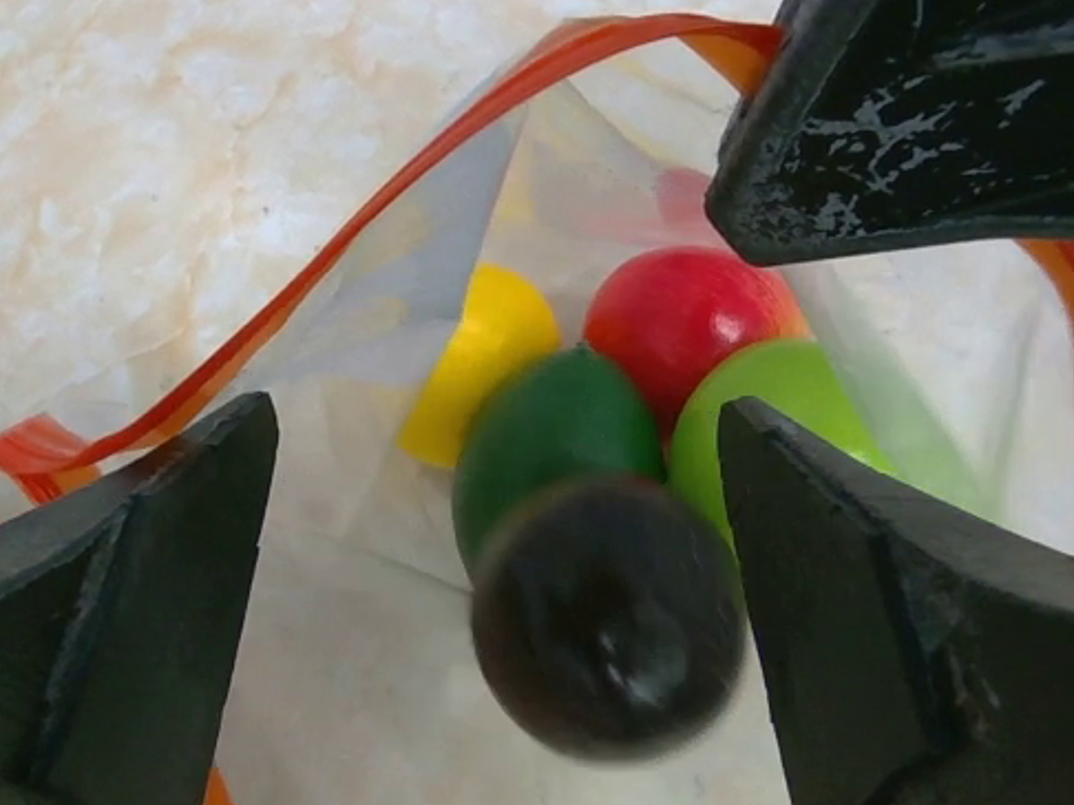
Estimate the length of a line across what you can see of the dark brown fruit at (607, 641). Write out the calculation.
Actual span ≈ 5.8 cm
Endpoints: (607, 476), (607, 759)
Span in pixels = 759 - 476 = 283 px
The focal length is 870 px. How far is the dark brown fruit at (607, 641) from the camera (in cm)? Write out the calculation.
Depth = focal length * actual span / span in pixels = 870 * 5.8 / 283 = 17.8 cm
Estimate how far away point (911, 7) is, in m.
0.066
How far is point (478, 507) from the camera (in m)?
0.249
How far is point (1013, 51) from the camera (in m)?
0.067
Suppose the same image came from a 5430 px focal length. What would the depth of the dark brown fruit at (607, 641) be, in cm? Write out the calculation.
Depth = focal length * actual span / span in pixels = 5430 * 5.8 / 283 = 111.3 cm
